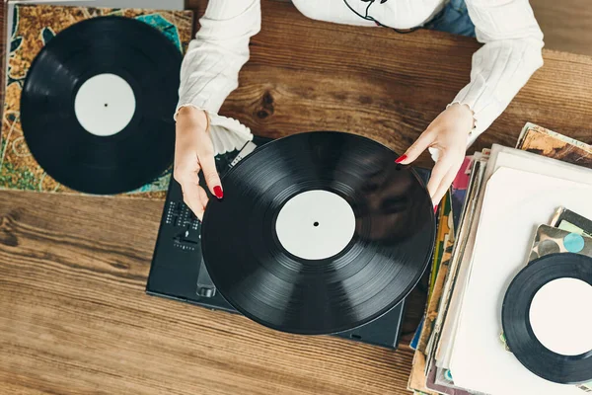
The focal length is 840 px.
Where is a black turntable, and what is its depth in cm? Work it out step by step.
Pixel: (195, 277)
Edges: (158, 236), (399, 325)
Span in the image = √((399 − 158)² + (325 − 236)²) = 257 px
Physical span ≈ 39.9 cm
Distance from the camera = focal length × physical span ÷ span in the image = 840 × 39.9 ÷ 257 = 130.4 cm
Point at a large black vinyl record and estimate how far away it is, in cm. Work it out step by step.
Pixel: (319, 233)
Edges: (204, 255), (431, 211)
Span in the image = √((431 − 204)² + (255 − 211)²) = 231 px
Physical span ≈ 30.2 cm
Distance from the camera = focal length × physical span ÷ span in the image = 840 × 30.2 ÷ 231 = 109.8 cm
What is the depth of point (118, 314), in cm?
136.0
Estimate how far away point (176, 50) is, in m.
1.35
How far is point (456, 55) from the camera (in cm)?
130.9
